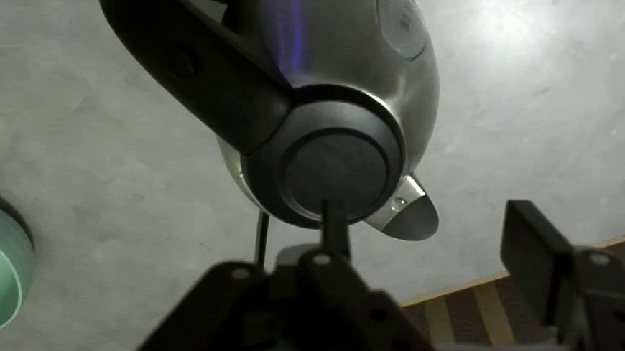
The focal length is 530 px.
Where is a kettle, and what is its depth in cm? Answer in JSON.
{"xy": [307, 79], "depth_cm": 24.5}
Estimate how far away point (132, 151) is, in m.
0.514
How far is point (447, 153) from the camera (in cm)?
49.3
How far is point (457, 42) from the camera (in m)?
0.446
